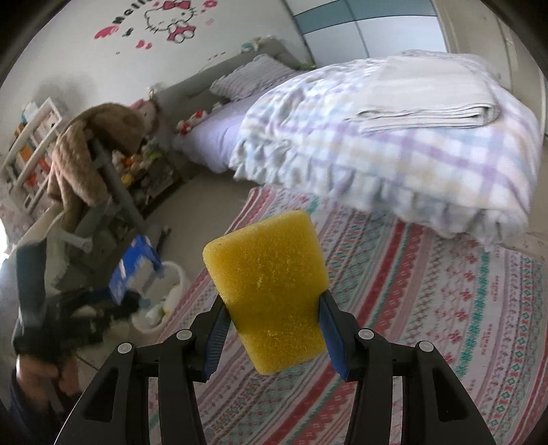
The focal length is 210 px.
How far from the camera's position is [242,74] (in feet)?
4.38

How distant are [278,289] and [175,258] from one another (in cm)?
105.5

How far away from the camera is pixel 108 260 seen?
1392 mm

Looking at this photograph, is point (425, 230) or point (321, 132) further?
point (321, 132)

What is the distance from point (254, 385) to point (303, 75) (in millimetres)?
720

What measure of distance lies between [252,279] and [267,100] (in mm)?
510

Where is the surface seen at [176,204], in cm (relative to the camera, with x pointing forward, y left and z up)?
(145.3, 74.9, 27.3)

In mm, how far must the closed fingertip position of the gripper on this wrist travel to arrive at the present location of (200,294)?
268

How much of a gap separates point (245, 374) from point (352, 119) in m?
0.38

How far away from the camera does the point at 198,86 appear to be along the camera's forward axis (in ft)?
4.36

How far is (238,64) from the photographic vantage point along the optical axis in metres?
1.40

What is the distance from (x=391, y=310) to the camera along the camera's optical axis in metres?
0.22

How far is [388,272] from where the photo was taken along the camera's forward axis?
0.25 meters

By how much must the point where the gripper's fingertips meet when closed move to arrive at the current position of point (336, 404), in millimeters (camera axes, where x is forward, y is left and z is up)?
(45, -66, -144)

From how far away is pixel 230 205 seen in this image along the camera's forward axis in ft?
3.66

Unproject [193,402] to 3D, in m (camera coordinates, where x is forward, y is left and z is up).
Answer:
(0.045, 0.024, -0.047)

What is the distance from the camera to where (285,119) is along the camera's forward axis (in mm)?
413

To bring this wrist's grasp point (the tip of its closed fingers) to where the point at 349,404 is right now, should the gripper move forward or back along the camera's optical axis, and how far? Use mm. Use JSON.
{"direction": "forward", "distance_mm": 39}

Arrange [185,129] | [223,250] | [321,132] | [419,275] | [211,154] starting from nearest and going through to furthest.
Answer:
[223,250]
[419,275]
[321,132]
[211,154]
[185,129]

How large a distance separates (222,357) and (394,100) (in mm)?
421

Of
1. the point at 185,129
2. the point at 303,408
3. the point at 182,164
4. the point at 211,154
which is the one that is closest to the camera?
the point at 303,408

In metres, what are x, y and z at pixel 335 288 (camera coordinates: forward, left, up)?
(0.271, -0.080, -0.063)

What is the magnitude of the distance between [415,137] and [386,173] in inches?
2.54

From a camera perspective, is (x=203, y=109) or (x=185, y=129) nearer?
(x=185, y=129)

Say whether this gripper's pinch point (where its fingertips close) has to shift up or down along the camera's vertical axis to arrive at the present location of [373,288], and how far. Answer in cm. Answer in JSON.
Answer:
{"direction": "down", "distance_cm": 2.5}

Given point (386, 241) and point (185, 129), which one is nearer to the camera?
point (386, 241)

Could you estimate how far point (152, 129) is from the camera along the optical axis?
135.5cm
